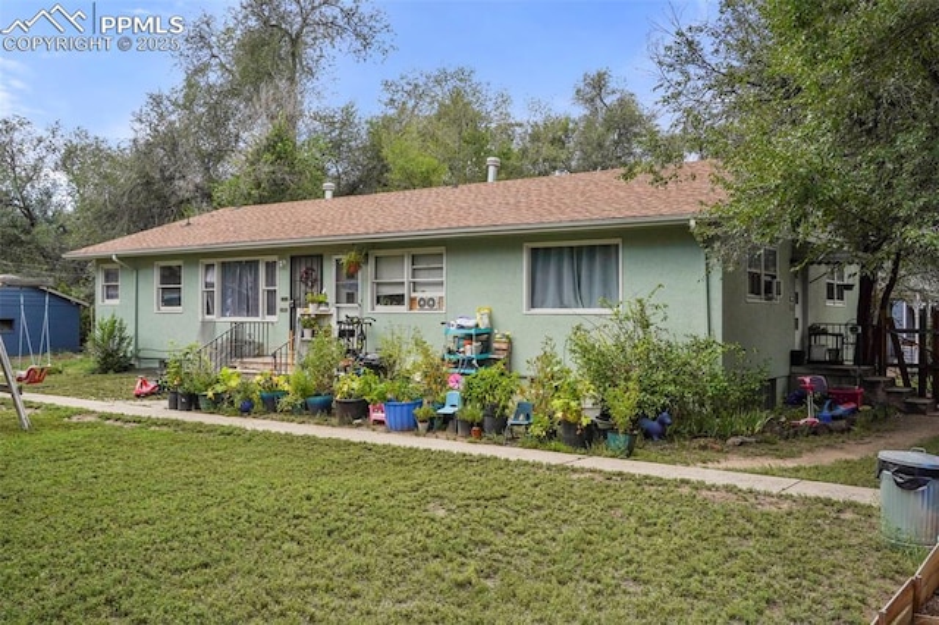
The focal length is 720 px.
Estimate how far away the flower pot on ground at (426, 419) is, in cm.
864.8
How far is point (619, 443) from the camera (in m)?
7.324
